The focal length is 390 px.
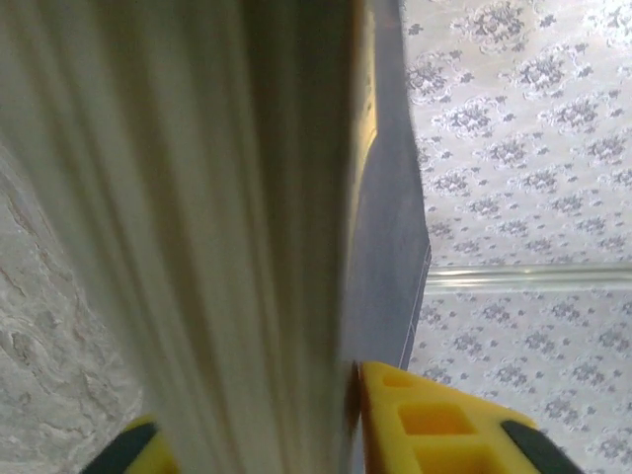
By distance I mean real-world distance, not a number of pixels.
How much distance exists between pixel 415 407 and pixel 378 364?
0.055 ft

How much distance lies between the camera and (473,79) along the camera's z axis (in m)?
0.41

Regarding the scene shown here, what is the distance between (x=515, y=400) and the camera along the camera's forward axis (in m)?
0.62

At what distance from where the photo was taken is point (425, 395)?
71 mm

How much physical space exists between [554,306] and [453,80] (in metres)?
0.42

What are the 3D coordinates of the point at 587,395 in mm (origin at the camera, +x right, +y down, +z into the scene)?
(421, 250, 606)

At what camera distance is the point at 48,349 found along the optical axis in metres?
0.42

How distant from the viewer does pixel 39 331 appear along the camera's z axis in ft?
1.33

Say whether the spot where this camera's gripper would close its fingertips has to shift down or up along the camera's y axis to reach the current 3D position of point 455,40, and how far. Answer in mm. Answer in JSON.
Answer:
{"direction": "up", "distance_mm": 233}

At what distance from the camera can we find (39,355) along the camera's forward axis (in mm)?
405

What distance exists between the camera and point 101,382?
507mm

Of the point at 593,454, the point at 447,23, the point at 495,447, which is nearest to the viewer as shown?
the point at 495,447

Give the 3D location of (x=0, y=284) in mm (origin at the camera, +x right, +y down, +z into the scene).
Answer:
(-304, 45, 363)

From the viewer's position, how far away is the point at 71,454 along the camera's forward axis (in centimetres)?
44.9

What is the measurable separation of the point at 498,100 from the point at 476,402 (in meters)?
0.43

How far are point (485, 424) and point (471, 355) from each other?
25.21 inches

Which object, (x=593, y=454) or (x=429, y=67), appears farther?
(x=593, y=454)

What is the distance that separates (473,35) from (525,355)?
0.50 m

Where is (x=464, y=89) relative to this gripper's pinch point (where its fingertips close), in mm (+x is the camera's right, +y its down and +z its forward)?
(156, -197, 327)

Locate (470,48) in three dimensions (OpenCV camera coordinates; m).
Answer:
(0.151, -0.191, 0.388)

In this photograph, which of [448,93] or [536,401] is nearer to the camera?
[448,93]

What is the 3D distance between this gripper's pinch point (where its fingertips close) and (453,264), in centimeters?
56.6

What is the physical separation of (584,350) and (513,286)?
0.15 m

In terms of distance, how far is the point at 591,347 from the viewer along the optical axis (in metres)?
0.61

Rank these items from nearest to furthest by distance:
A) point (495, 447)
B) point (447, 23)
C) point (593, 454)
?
point (495, 447), point (447, 23), point (593, 454)

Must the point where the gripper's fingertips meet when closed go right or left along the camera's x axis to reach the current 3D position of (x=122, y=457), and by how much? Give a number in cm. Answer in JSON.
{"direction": "left", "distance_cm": 3.0}

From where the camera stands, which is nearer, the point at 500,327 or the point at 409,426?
the point at 409,426
